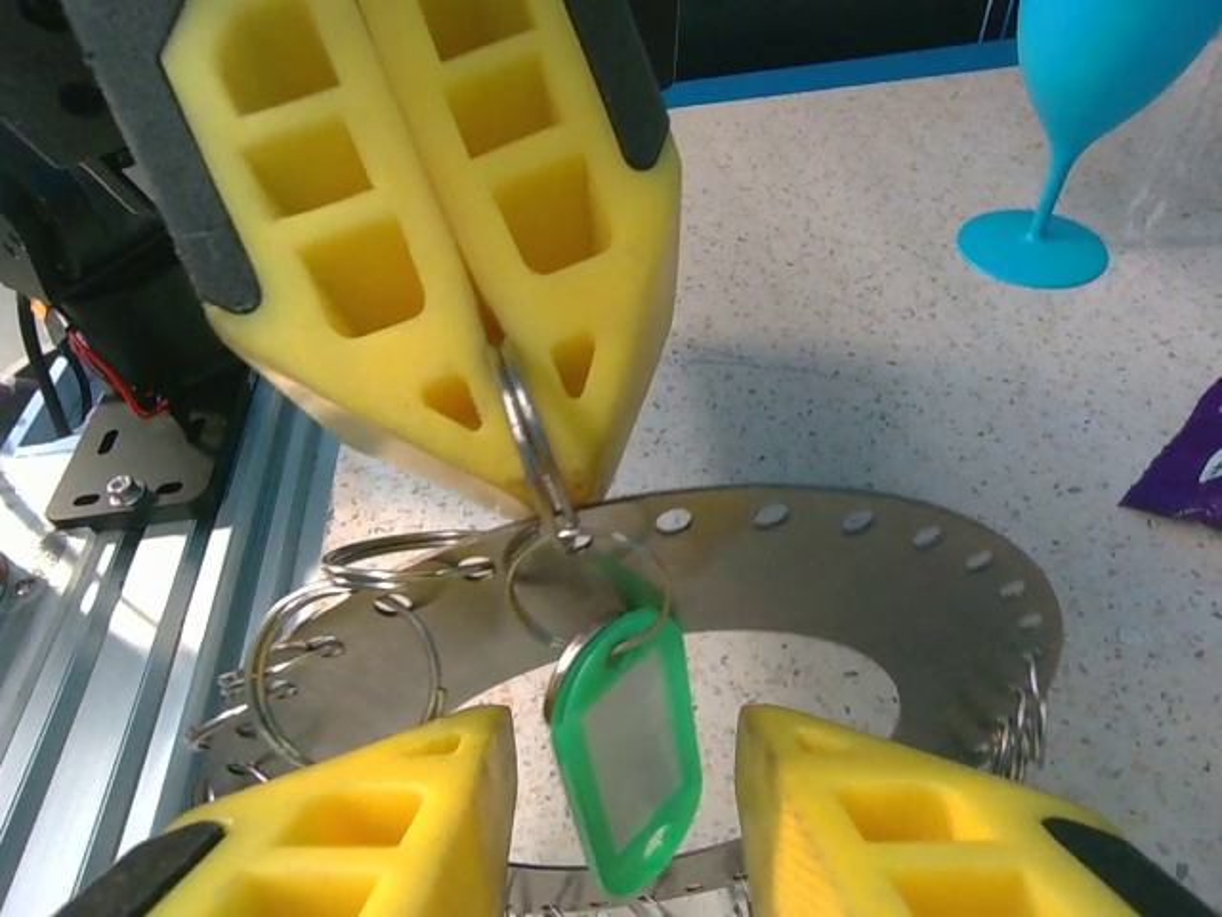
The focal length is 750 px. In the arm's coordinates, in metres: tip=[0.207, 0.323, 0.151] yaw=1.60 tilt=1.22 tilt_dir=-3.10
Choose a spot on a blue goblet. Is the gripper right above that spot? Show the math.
Blue goblet: at (1096, 77)
Spot straight below the gripper: (624, 743)
Gap right in the image ≈ 0.200 m
Gap up in the image ≈ 0.293 m
Image right, in the arm's axes = (cos(yaw), sin(yaw)) = (cos(1.60), sin(1.60)) = (-0.029, 1.000)
Image up, in the arm's axes = (-sin(yaw), cos(yaw)) = (-1.000, -0.029)
Move = gap right × image right + gap up × image up = 0.200 × (-0.029, 1.000) + 0.293 × (-1.000, -0.029) = (-0.299, 0.192) m
New position = tip + move = (0.207, 0.323) + (-0.299, 0.192) = (-0.092, 0.515) m
Length of the move = √((-0.299)² + 0.192²) = 0.355 m
Lined up (within 0.02 m)? 0.355 ≥ 0.02, so no
